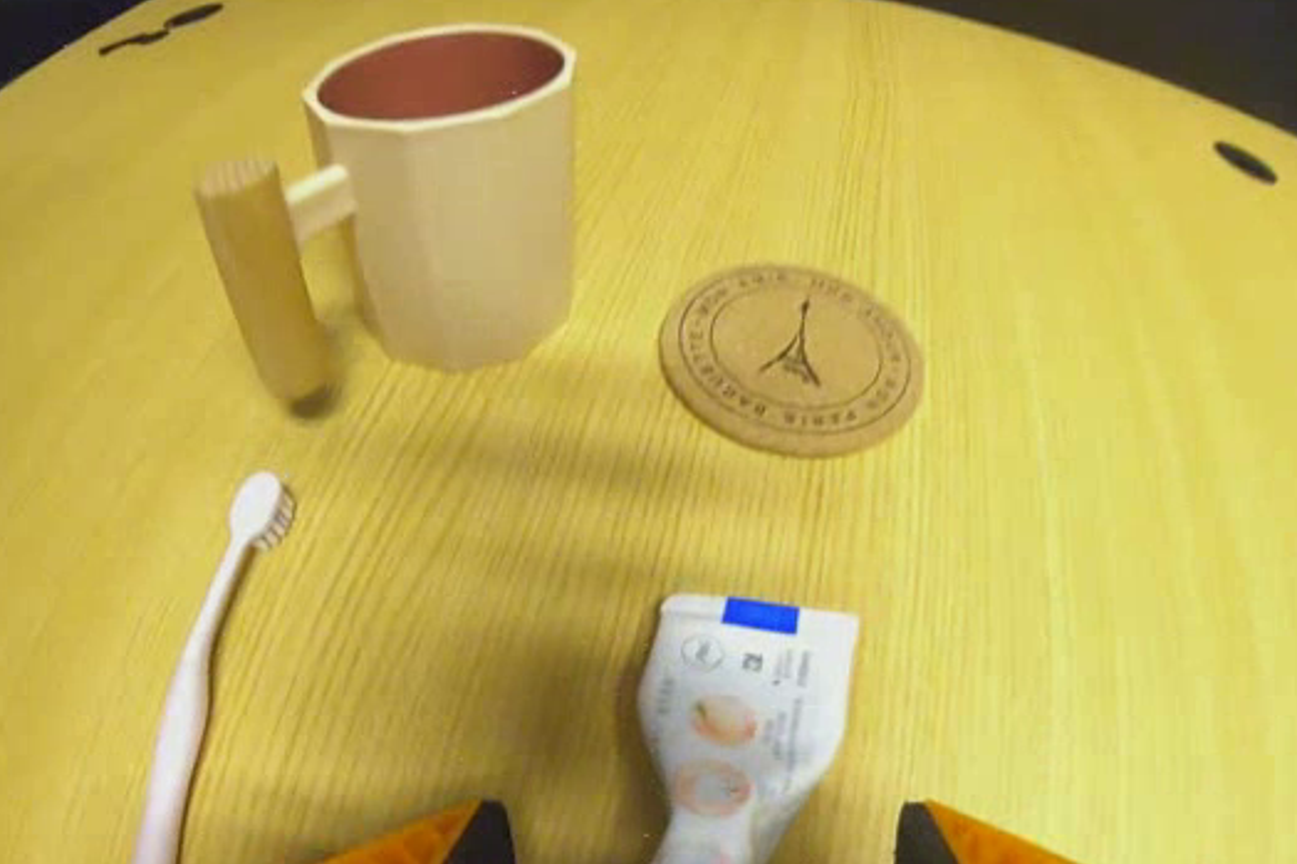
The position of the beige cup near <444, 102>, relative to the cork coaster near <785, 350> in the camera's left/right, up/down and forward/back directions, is 11.5 cm left, 9.1 cm up and 4.5 cm back.
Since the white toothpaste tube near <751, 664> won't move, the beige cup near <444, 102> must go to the right in the image to meet it.
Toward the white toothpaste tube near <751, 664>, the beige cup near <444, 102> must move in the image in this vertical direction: down.
